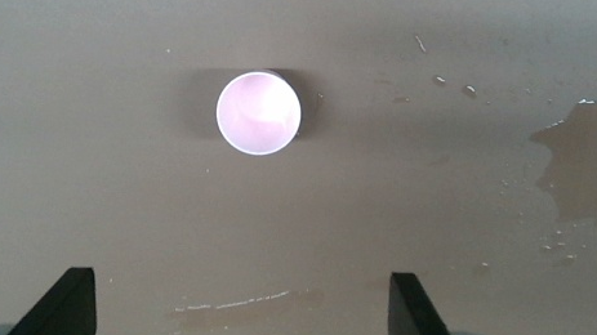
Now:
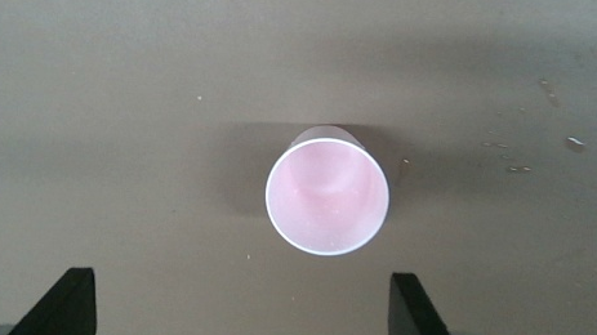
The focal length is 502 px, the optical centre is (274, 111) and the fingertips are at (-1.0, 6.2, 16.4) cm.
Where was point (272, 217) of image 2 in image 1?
[221, 128]
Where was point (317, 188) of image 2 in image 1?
[253, 109]
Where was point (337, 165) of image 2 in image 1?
[267, 92]
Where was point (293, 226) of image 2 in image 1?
[236, 134]
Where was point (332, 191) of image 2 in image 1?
[263, 111]
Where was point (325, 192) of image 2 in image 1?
[259, 112]
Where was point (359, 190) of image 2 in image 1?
[284, 112]
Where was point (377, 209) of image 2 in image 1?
[292, 121]
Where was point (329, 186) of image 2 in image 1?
[261, 107]
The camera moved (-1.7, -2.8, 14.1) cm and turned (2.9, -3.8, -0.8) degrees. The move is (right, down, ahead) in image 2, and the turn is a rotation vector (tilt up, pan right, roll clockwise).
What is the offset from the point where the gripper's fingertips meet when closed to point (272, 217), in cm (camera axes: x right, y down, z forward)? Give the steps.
Same point in image 1: (221, 128)
Lens distortion: small
With the camera's turn undone = (221, 128) rotated by (-2.9, 3.8, 0.8) degrees = (254, 153)
Parallax in y = 153 - 217 = -64 px
Pixels from centre = 153 - 111 = 42 px
Depth = (focal length × move down - pixels from centre × move ahead) / parallax = (502 × (-2.8) - 42 × 14.1) / (-64) = (-1405.6 - 592.2) / (-64) = -1997.8 / (-64) = 31.2 cm
Right of the camera = (x - centre x) × depth / focal length = (272 - 274) × 31.2 / 502 = -0.1 cm
Down from the camera = (y - centre y) × depth / focal length = (217 - 111) × 31.2 / 502 = 6.6 cm
From the fingertips = (right, down, depth) - fingertips = (-0.1, 6.6, 31.2) - (-1.0, 6.2, 16.4) = (0.9, 0.4, 14.8) cm
Between the fingers? no
